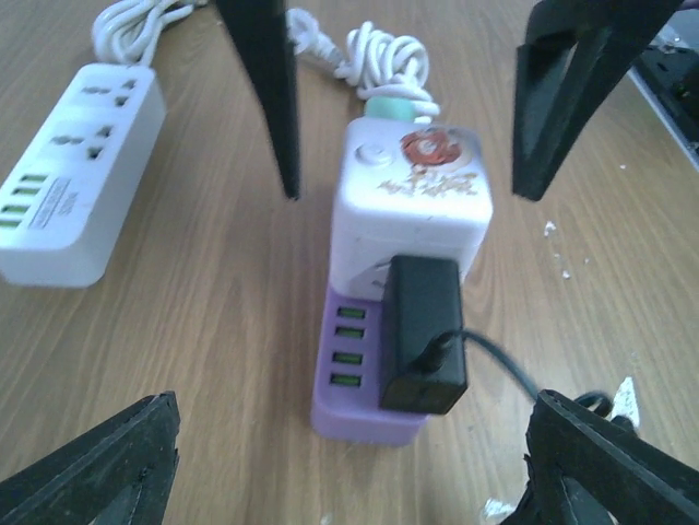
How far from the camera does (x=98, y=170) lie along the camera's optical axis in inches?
8.99

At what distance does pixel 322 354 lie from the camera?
17.8 cm

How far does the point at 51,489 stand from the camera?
58mm

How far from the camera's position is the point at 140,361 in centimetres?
20.0

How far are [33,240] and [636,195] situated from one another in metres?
0.37

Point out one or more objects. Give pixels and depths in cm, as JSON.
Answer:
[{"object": "socket", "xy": [413, 186], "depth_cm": 15.3}, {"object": "plug", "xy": [424, 331], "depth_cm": 14.2}]

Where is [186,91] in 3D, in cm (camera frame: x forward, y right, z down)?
(32.8, -12.4, -13.5)

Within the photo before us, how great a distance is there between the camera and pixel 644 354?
0.23m

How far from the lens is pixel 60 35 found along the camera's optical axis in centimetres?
35.9

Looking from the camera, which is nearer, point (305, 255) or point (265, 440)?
point (265, 440)

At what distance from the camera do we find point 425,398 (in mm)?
143

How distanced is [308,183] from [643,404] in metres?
0.22

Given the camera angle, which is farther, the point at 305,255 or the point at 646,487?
the point at 305,255

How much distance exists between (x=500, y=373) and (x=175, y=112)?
281mm

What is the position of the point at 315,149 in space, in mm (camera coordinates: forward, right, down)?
(301, -23, -83)

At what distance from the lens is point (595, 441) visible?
0.227 feet

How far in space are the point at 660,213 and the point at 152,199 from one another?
13.30 inches

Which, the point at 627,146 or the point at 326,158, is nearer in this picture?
the point at 326,158
